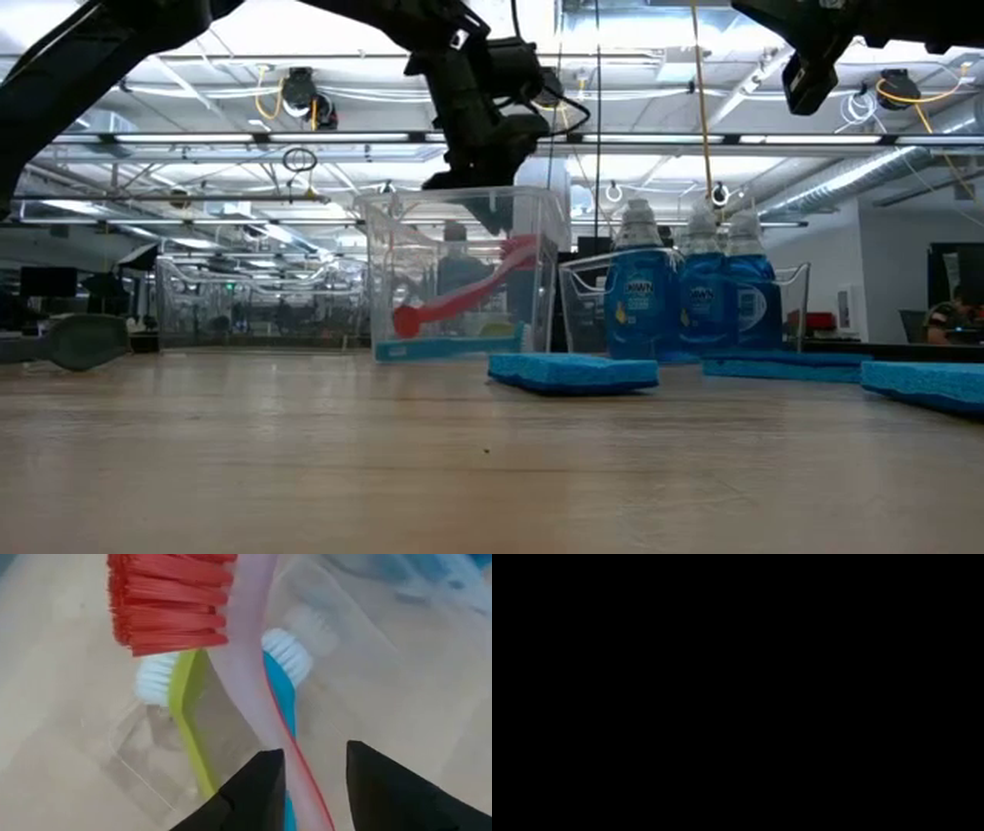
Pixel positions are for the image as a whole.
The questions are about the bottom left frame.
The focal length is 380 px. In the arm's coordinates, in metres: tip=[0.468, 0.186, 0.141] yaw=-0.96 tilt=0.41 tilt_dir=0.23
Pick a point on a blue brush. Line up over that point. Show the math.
Blue brush: pixel (285, 677)
Spot straight below the gripper: (259, 724)
Gap right in the picture ≈ 0.010 m
Gap up in the picture ≈ 0.027 m
Picture right, in the arm's axes = (cos(yaw), sin(yaw)) = (cos(-0.96), sin(-0.96)) = (0.574, -0.819)
Picture up, in the arm's axes = (-sin(yaw), cos(yaw)) = (0.819, 0.574)
Move = gap right × picture right + gap up × picture up = 0.010 × (0.574, -0.819) + 0.027 × (0.819, 0.574) = (0.028, 0.007) m
New position = tip + move = (0.468, 0.186) + (0.028, 0.007) = (0.496, 0.193) m
Length of the move = √(0.028² + 0.007²) = 0.029 m
Lined up already (within 0.02 m)? 0.029 ≥ 0.02, so no
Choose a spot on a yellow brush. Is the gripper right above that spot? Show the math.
Yellow brush: pixel (188, 713)
Spot straight below the gripper: (259, 724)
Gap right in the picture ≈ -0.044 m
Gap up in the picture ≈ 0.007 m
Picture right, in the arm's axes = (cos(yaw), sin(yaw)) = (cos(-0.96), sin(-0.96)) = (0.574, -0.819)
Picture up, in the arm's axes = (-sin(yaw), cos(yaw)) = (0.819, 0.574)
Move = gap right × picture right + gap up × picture up = -0.044 × (0.574, -0.819) + 0.007 × (0.819, 0.574) = (-0.020, 0.040) m
New position = tip + move = (0.468, 0.186) + (-0.020, 0.040) = (0.448, 0.226) m
Length of the move = √((-0.020)² + 0.040²) = 0.045 m
Lined up (within 0.02 m)? 0.045 ≥ 0.02, so no
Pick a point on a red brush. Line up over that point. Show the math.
Red brush: pixel (180, 566)
Spot straight below the gripper: (259, 724)
Gap right in the picture ≈ -0.037 m
Gap up in the picture ≈ 0.050 m
Picture right, in the arm's axes = (cos(yaw), sin(yaw)) = (cos(-0.96), sin(-0.96)) = (0.574, -0.819)
Picture up, in the arm's axes = (-sin(yaw), cos(yaw)) = (0.819, 0.574)
Move = gap right × picture right + gap up × picture up = -0.037 × (0.574, -0.819) + 0.050 × (0.819, 0.574) = (0.020, 0.059) m
New position = tip + move = (0.468, 0.186) + (0.020, 0.059) = (0.488, 0.245) m
Length of the move = √(0.020² + 0.059²) = 0.062 m
Lined up already (within 0.02 m)? 0.062 ≥ 0.02, so no
